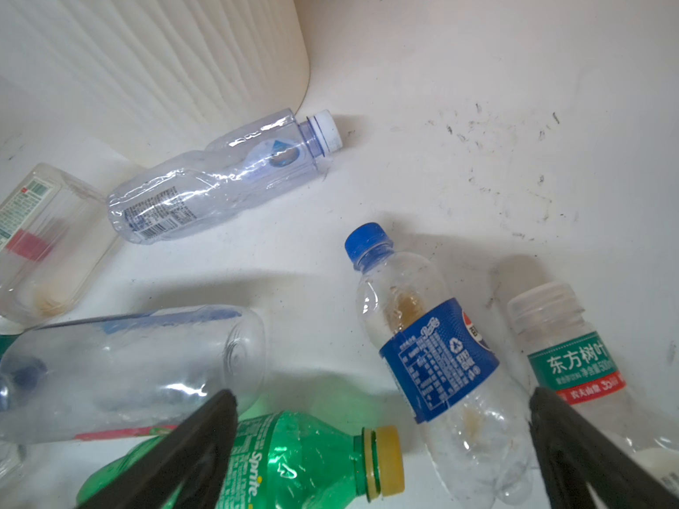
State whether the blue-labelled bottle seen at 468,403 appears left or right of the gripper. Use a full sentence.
Compared with the jaws, the blue-labelled bottle seen at 468,403 is off to the right.
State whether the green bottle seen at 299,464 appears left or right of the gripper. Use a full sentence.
Compared with the jaws, the green bottle seen at 299,464 is off to the left.
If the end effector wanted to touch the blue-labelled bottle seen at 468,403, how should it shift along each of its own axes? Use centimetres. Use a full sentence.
The TCP reaches the blue-labelled bottle seen at 468,403 after a tool-frame translation of 4.2 cm to the right, 4.4 cm down and 3.4 cm forward.
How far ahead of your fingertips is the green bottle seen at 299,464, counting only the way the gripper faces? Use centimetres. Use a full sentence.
Along where the gripper points, the separation between its tips and the green bottle seen at 299,464 is 2.5 cm.
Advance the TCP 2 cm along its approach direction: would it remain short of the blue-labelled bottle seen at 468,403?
Yes
